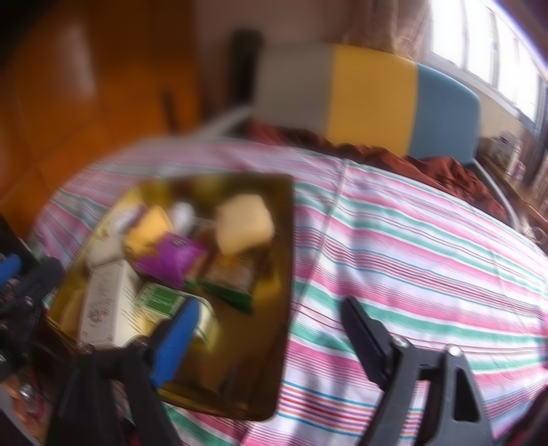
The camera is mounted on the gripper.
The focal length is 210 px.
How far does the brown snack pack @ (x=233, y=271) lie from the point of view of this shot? In camera coordinates, the brown snack pack @ (x=233, y=271) has a depth of 210 mm.
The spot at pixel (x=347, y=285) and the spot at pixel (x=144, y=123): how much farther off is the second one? The camera's distance to the spot at pixel (x=144, y=123) is greater than its distance to the spot at pixel (x=347, y=285) by 603 mm.
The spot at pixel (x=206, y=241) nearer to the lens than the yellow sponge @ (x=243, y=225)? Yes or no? No.
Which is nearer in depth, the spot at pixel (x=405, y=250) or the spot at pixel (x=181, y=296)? Of the spot at pixel (x=181, y=296) and the spot at pixel (x=405, y=250), the one nearer the lens is the spot at pixel (x=181, y=296).
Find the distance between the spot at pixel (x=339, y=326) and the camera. The camera is separated from the spot at pixel (x=339, y=326) by 188 mm.
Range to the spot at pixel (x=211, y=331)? The camera sees the spot at pixel (x=211, y=331) at a depth of 189 mm.
